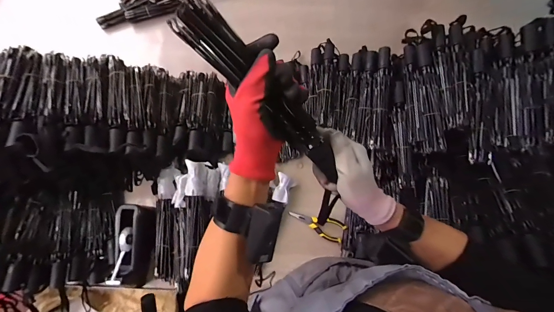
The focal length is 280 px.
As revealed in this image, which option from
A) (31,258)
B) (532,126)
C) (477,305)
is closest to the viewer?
(477,305)

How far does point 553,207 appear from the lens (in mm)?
522

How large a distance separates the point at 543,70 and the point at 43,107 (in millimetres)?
1086

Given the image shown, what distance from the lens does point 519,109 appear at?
2.061 feet

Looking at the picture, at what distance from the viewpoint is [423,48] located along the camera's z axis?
720 millimetres

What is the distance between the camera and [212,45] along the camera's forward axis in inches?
11.88

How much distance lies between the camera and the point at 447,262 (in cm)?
40.0

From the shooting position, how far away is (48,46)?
3.000 feet

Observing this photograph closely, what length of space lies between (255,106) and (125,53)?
903mm

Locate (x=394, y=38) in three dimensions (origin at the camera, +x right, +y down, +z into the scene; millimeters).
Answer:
(470, -470, 1132)

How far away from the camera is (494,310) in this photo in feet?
0.855

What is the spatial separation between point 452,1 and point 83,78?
1331 mm

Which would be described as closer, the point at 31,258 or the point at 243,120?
the point at 243,120

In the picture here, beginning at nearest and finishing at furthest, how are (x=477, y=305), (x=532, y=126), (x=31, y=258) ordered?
(x=477, y=305)
(x=532, y=126)
(x=31, y=258)

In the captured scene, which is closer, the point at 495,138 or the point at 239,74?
the point at 239,74

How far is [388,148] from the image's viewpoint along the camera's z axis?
29.38 inches

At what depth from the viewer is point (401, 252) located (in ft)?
1.275

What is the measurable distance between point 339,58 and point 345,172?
1.949ft

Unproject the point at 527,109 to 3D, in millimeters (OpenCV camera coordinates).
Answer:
(550, -101, 618)

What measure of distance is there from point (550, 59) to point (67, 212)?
3.886 feet

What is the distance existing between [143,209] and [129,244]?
89mm

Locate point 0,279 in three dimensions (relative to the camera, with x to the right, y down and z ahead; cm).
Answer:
(-62.4, 27.7, 63.6)

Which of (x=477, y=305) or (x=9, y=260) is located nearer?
(x=477, y=305)
